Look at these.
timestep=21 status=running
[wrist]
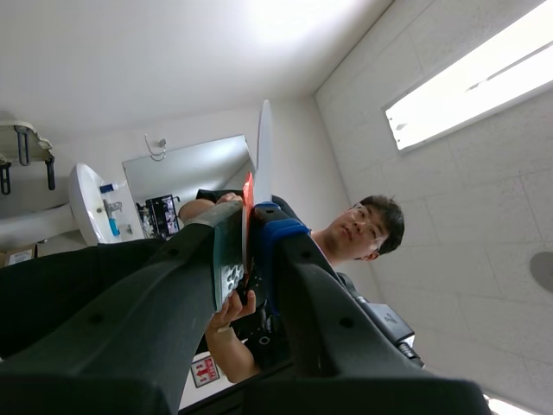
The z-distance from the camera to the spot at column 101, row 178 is 2.27m.
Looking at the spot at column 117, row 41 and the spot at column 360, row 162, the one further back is the spot at column 360, row 162.
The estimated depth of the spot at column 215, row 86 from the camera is 2.11m.
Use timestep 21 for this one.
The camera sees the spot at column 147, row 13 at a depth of 1.34m.
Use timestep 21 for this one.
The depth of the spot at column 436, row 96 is 1.73m.
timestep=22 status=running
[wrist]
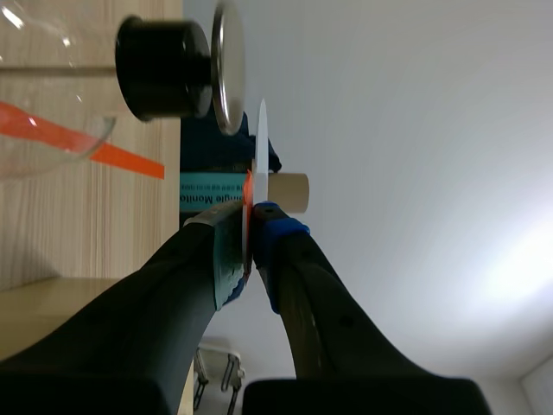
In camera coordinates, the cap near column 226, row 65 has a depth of 0.12m.
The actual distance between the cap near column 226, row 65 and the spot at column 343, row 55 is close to 0.80m.
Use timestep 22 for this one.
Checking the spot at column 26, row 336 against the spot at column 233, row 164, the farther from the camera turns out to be the spot at column 233, row 164.
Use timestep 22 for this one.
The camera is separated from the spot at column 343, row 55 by 0.83m.
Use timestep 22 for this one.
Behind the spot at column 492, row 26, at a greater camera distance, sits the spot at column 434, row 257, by 0.62m.
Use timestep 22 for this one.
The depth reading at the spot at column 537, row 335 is 1.83m.
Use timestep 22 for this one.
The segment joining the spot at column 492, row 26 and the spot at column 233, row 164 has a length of 0.70m.
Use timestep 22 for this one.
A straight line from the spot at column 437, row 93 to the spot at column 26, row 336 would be 0.98m long.
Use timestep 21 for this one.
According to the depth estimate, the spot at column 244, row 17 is 1.55m from the camera.
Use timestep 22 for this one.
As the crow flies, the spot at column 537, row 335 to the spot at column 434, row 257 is 1.01m.
